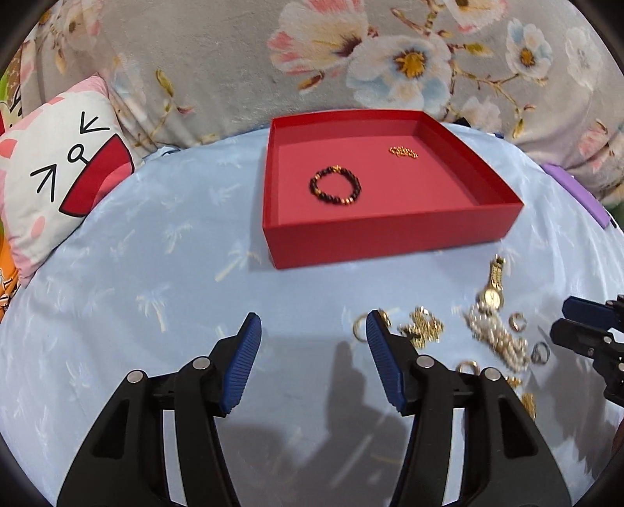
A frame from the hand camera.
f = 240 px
What is the distance between the camera and the surface at x=325, y=372 in centimeters? Reply in plain English. -> Somewhere near 13.2 cm.
please estimate depth for the surface at x=362, y=142
Give it in centimeters. Reply in plain English. -> About 33.2 cm.
I want the one farther from the camera, the surface at x=387, y=198 or the surface at x=193, y=277. Reply in plain English. -> Farther: the surface at x=387, y=198
How far into the scene is the surface at x=279, y=265, counting from the camera in centimeters? Reply in plain English. -> 18.8 cm, roughly.
Hey, which is nearer the camera, the surface at x=389, y=224 or the surface at x=458, y=417? Reply in plain English. -> I'd say the surface at x=458, y=417.
What's the spatial distance between the surface at x=458, y=417 and the surface at x=362, y=142 in centimeters? Reply in plain English. -> About 35.5 cm.
